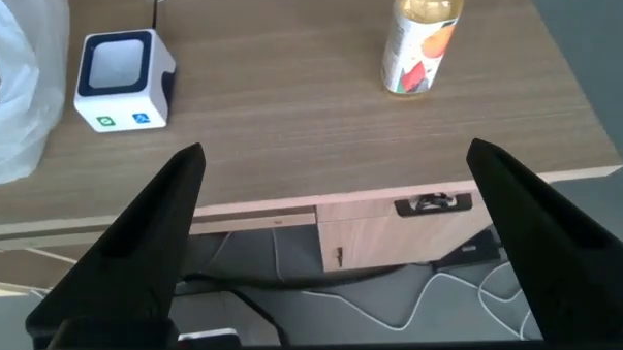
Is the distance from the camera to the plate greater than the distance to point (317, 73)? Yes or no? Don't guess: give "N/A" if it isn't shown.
N/A
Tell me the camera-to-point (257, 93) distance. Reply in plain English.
Point (257, 93) appears at a camera distance of 45.7 cm.
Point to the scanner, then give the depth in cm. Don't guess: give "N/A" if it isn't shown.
(123, 81), 40.0 cm
